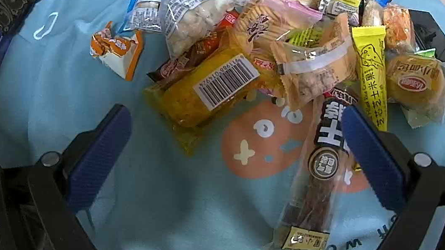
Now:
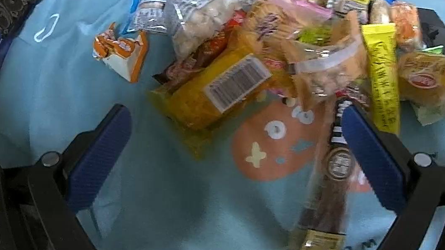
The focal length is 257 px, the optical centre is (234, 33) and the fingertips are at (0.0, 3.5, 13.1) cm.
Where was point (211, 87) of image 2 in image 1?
[201, 85]
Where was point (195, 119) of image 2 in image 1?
[186, 116]
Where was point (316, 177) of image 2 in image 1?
[302, 176]
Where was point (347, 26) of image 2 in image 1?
[336, 29]
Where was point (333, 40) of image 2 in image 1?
[322, 41]
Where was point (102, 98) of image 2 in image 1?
[100, 97]
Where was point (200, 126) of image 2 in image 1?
[191, 123]
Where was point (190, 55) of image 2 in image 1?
[183, 54]
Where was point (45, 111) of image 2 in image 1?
[43, 109]
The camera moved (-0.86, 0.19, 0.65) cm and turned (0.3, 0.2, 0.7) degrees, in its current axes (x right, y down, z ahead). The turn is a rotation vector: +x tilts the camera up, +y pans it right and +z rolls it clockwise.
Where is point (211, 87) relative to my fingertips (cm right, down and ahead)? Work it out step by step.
Same point in image 1: (201, 85)
Lens distortion: small
Corrected for the turn = (201, 85) rotated by (-0.3, -0.2, -0.7) degrees = (201, 87)
Parallax in x = 201 − 211 = -10 px
Pixels from centre = 201 − 234 = -33 px
Depth = (focal length × move right − pixels from centre × move ahead) ÷ parallax = (257 × (-0.86) − (-33) × 0.65) ÷ (-10) = (-221.02 − (-21.45)) ÷ (-10) = -199.57 ÷ (-10) = 20.0 cm
Right of the camera = (x − centre x) × depth ÷ focal length = (211 − 234) × 20.0 ÷ 257 = -1.8 cm
Down from the camera = (y − centre y) × depth ÷ focal length = (87 − 33) × 20.0 ÷ 257 = 4.2 cm
Offset = (right, down, depth) − fingertips = (-1.8, 4.2, 20.0) − (0.0, 3.5, 13.1) = (-1.8, 0.7, 6.9) cm
Would the fingertips close on that exact spot? no
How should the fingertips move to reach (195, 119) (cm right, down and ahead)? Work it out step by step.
Same point in image 1: (186, 116)
Lens distortion: small
Corrected for the turn = (186, 116) rotated by (-0.3, -0.2, -0.7) degrees = (186, 118)
Parallax in x = 186 − 195 = -9 px, too small to triangulate
Depth ≈ 19.2 cm
Right of the camera ≈ -3.1 cm
Down from the camera ≈ 6.8 cm
Offset = (right, down, depth) − fingertips = (-3.1, 6.8, 19.2) − (0.0, 3.5, 13.1) = (-3.1, 3.3, 6.1) cm
Would the fingertips close on that exact spot? no
